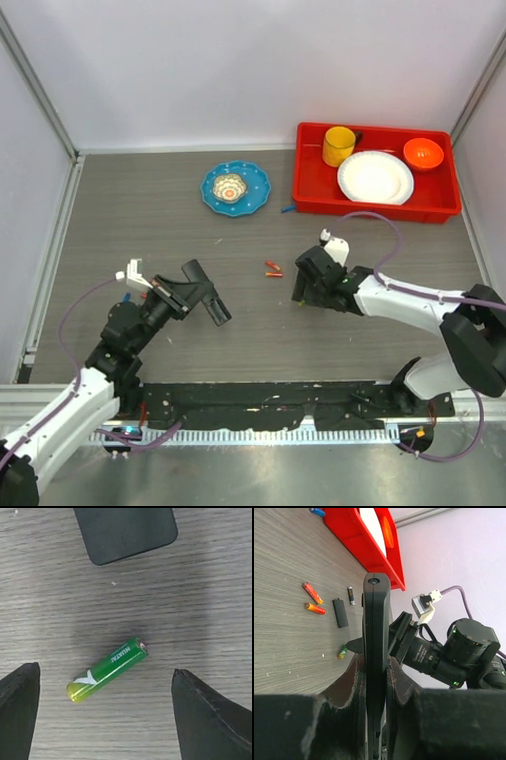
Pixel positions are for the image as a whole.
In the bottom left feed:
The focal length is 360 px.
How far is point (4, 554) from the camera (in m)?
0.163
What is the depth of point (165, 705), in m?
0.168
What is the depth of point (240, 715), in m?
0.095
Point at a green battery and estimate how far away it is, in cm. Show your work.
Position in the image: (106, 668)
Opposite edges: (69, 696), (144, 644)
Size in the image = √((144 - 69)² + (696 - 644)²) = 91 px
Real size ≈ 4.3 cm
Depth = focal length · real size / size in the image = 360 · 4.3 / 91 = 17.0 cm
